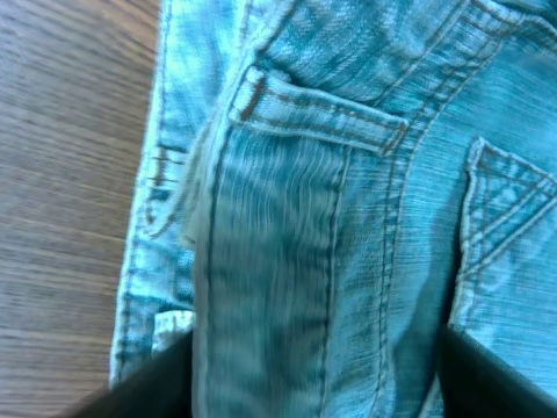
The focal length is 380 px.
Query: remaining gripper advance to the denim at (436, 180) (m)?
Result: 0.083 m
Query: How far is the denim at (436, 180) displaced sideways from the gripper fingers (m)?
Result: Right: 0.049 m
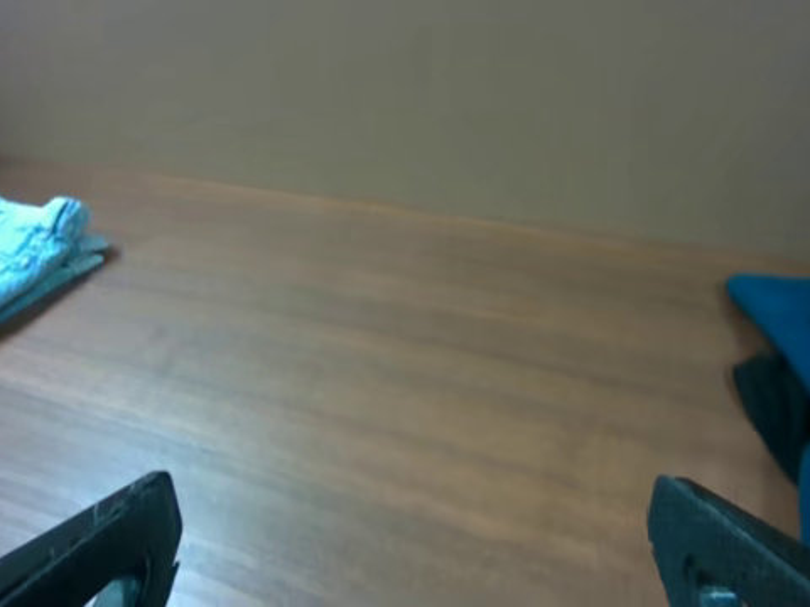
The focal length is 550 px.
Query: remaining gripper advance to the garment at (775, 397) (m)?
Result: 0.263 m
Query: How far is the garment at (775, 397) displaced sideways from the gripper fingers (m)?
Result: Right: 0.253 m
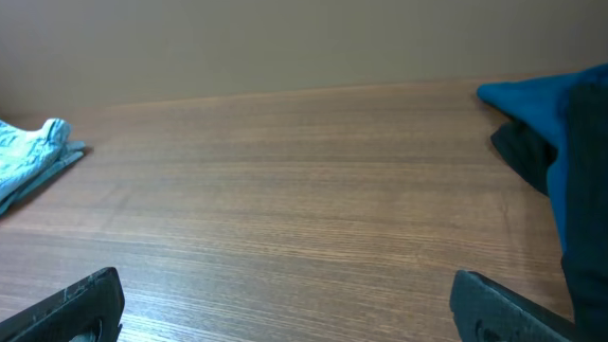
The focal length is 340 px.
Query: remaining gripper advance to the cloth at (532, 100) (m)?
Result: 0.340 m
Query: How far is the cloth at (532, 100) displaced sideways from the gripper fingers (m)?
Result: Right: 0.288 m
